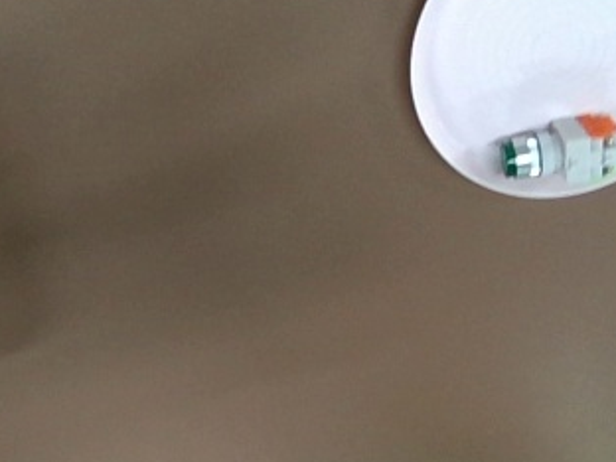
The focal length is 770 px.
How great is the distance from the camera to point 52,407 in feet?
2.050

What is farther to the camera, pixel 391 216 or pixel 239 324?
pixel 239 324

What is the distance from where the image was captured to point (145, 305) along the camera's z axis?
577 mm

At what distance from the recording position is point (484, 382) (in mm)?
615

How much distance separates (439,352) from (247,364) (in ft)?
0.491

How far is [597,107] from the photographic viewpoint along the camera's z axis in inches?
20.02

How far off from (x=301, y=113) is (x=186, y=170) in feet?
0.290

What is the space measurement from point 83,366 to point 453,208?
1.032 ft

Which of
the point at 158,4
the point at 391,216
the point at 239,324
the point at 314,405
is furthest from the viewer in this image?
the point at 314,405

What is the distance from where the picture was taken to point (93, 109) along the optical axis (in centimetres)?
50.4

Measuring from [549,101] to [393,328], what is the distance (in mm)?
199

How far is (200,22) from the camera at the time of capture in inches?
18.85

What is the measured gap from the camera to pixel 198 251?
1.824 feet

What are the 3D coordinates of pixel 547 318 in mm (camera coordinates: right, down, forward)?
(178, 66, 587)

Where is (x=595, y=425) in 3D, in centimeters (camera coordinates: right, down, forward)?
(23.2, 15.9, 63.7)

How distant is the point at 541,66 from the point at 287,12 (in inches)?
6.42

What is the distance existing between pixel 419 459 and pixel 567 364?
0.481 ft

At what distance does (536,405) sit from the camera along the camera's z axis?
2.056ft

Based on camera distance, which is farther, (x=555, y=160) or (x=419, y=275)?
(x=419, y=275)

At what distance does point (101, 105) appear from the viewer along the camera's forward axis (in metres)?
0.502

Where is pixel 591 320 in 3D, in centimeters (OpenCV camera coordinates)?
(21.0, 6.8, 58.8)

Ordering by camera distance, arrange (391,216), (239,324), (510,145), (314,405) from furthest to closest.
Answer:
(314,405) > (239,324) > (391,216) > (510,145)

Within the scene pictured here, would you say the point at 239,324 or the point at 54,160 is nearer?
the point at 54,160
